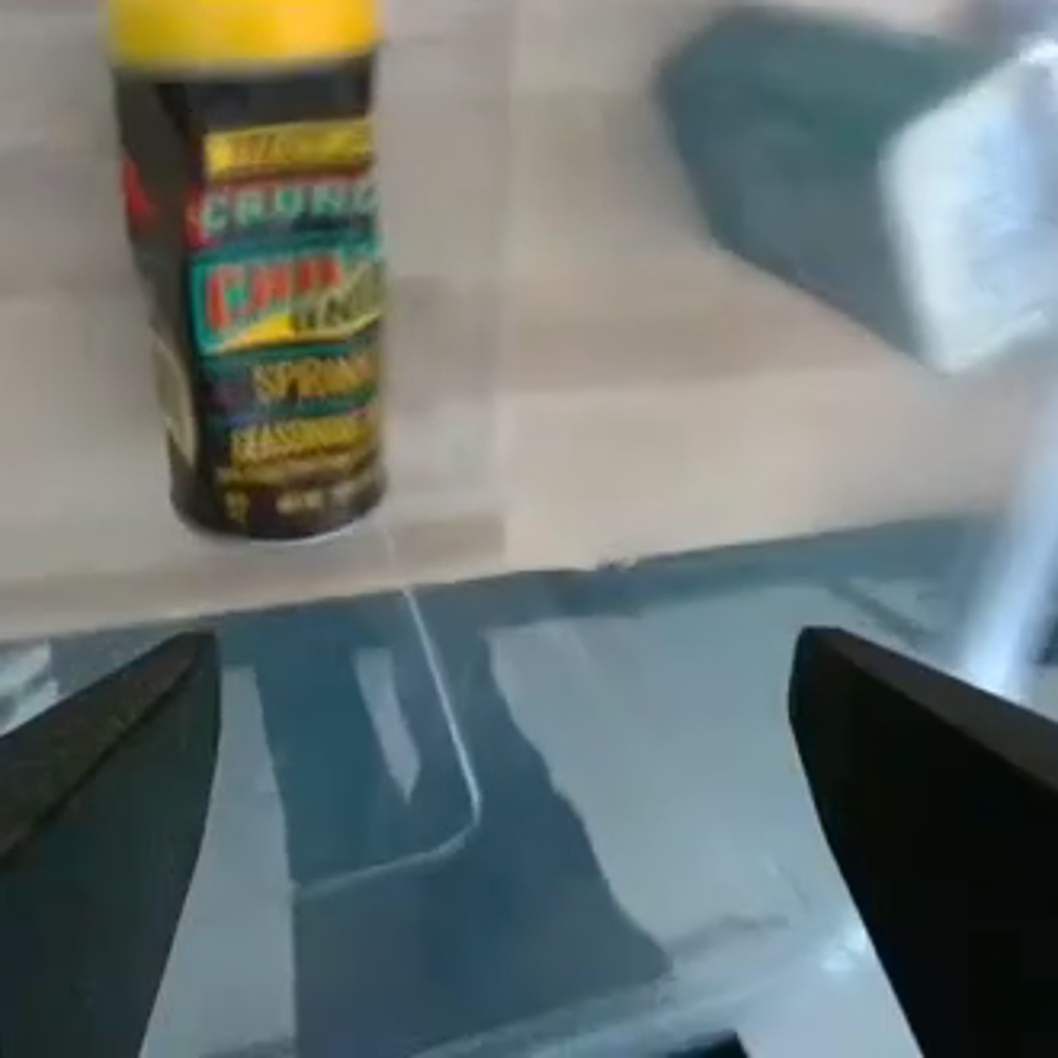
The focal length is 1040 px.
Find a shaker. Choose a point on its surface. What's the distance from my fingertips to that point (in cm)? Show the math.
Where the fingertips would meet: at (509, 673), depth: about 11.0 cm
Shaker: at (251, 251), depth: about 18.8 cm
Forward = object depth - fingertip depth = 18.8 - 11.0 = 7.8 cm
Right of the fingertips: about -3.9 cm
Down from the fingertips: about -6.3 cm
Straight-line distance = sqrt(forward^2 + right^2 + down^2) = sqrt(7.8^2 + (-3.9)^2 + (-6.3)^2) = 10.8 cm
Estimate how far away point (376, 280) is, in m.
0.208
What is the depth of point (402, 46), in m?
0.225
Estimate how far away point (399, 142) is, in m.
0.236
